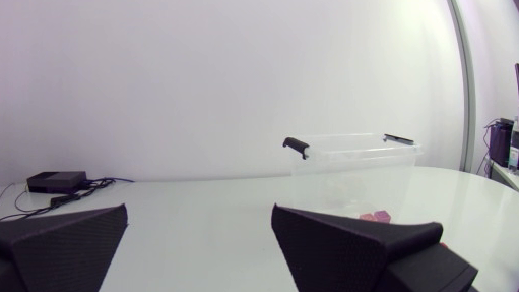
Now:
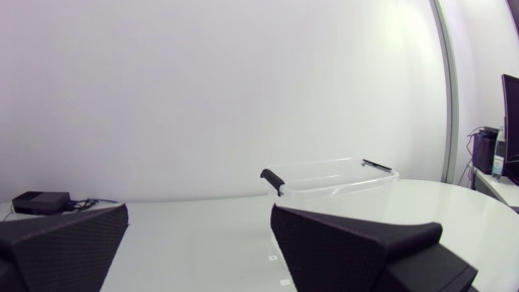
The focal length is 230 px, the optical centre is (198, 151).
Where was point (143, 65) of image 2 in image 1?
[163, 43]
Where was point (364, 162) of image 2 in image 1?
[385, 137]
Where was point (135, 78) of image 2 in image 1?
[154, 56]
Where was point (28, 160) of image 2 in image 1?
[45, 140]
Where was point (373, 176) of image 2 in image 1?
[396, 146]
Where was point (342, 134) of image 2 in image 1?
[362, 116]
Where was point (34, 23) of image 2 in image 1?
[52, 7]
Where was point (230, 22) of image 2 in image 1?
[248, 3]
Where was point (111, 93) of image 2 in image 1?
[130, 70]
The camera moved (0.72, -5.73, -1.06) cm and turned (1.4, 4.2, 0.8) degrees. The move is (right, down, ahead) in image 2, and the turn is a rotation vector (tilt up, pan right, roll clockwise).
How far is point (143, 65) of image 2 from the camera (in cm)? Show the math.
Same point in image 1: (163, 43)
Lens distortion: too large to triangulate
Depth by eye: about 73.7 cm
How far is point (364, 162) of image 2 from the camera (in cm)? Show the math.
Same point in image 1: (385, 137)
Lens distortion: too large to triangulate
Depth by eye: about 46.7 cm
